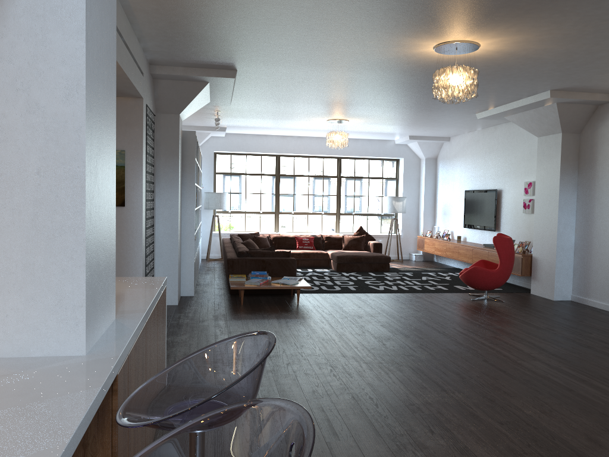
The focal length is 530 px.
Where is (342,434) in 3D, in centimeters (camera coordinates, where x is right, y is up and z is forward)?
(24, -128, 328)

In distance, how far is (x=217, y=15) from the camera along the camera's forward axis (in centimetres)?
447

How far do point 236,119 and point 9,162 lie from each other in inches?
343

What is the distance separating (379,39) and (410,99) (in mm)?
2995

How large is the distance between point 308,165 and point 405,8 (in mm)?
9058

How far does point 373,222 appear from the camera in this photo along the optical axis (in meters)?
13.6

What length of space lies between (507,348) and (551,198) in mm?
3739

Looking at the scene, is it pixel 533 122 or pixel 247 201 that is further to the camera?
pixel 247 201

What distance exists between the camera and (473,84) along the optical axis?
5.07 metres

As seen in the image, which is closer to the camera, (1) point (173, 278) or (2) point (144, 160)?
(2) point (144, 160)

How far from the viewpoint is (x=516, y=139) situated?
9.65 meters

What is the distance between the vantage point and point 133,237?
18.8ft

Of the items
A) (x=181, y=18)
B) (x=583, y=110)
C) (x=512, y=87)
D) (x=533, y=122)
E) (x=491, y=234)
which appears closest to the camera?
(x=181, y=18)

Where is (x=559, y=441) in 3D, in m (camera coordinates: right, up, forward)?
(1.57, -1.31, 3.25)

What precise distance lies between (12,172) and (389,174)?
40.2 ft

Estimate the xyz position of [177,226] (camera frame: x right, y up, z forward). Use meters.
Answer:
(-1.70, 0.03, 7.04)

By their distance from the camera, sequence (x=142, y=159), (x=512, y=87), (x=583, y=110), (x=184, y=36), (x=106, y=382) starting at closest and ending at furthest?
(x=106, y=382) → (x=184, y=36) → (x=142, y=159) → (x=512, y=87) → (x=583, y=110)

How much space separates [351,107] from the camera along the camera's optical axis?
8694mm

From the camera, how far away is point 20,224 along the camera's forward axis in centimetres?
188

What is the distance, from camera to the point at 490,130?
10541 millimetres

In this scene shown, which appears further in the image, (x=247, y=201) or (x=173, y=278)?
(x=247, y=201)

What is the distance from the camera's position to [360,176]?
1348 cm

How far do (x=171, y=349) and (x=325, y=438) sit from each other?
2.28 m
